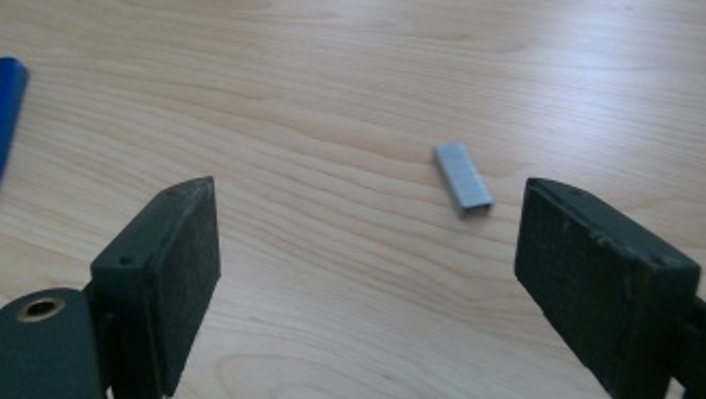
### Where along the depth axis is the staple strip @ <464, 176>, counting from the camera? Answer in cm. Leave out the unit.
19

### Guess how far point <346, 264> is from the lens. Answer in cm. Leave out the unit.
18

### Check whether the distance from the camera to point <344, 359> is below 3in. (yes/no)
No.

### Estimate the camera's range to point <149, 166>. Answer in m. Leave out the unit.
0.21

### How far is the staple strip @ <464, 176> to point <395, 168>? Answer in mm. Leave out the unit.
31

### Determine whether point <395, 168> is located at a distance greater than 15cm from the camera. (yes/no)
Yes.

